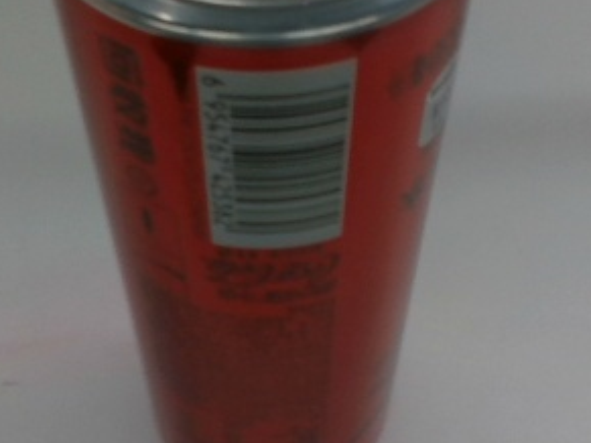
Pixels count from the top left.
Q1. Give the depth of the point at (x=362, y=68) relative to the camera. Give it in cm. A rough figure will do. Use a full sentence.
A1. The camera is separated from the point at (x=362, y=68) by 12 centimeters.

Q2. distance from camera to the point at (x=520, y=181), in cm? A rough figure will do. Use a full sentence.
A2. From the viewpoint of this photo, the point at (x=520, y=181) is 28 centimeters away.

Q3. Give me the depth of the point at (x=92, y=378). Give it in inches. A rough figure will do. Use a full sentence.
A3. The estimated depth of the point at (x=92, y=378) from the camera is 9 inches.

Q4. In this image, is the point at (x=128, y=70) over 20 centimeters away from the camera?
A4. Nope

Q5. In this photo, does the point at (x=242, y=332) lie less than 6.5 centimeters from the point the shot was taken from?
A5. Nope

